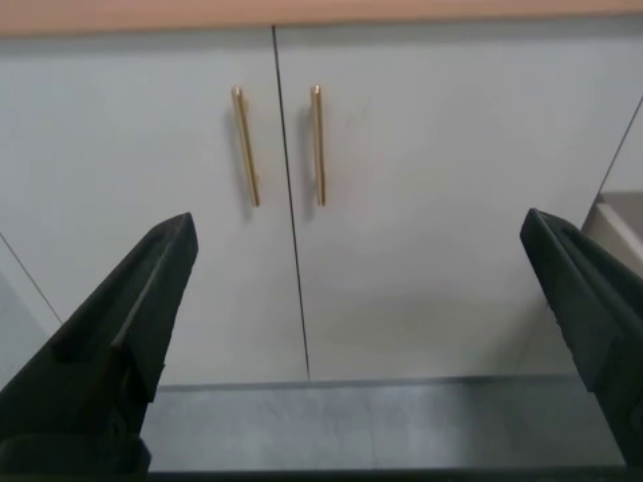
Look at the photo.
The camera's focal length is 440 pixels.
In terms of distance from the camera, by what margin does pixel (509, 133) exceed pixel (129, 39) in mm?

~90 mm.

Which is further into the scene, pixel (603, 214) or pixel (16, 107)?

Pixel (603, 214).

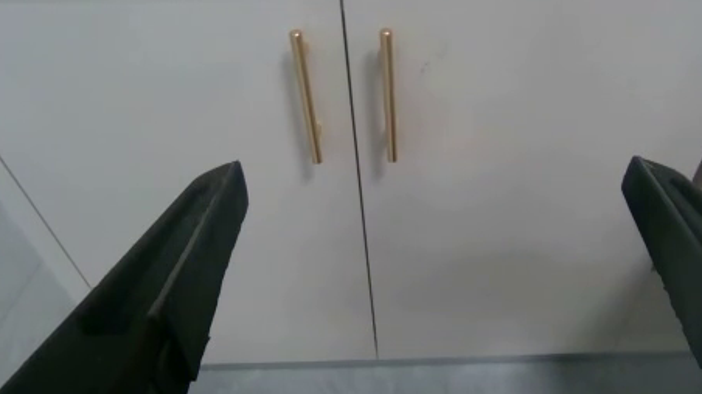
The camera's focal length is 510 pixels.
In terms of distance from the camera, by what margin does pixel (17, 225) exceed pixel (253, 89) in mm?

~134 mm.

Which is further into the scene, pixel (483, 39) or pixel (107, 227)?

Pixel (107, 227).

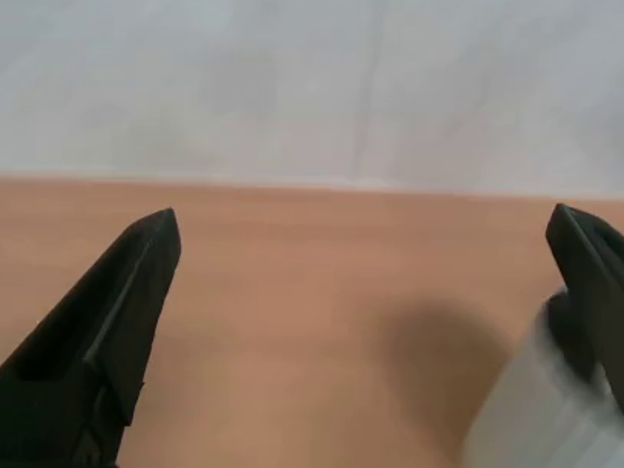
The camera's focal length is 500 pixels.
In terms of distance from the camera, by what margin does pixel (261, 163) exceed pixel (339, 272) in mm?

~176 mm.

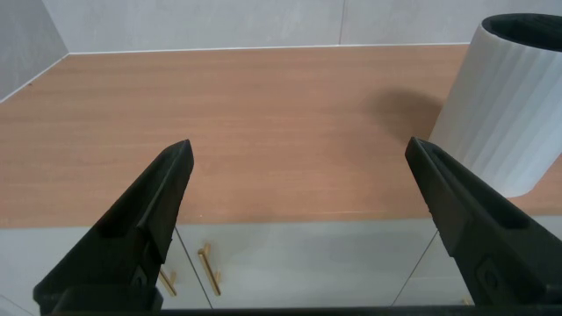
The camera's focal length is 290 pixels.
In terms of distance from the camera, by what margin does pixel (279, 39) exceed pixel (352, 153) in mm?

~339 mm.

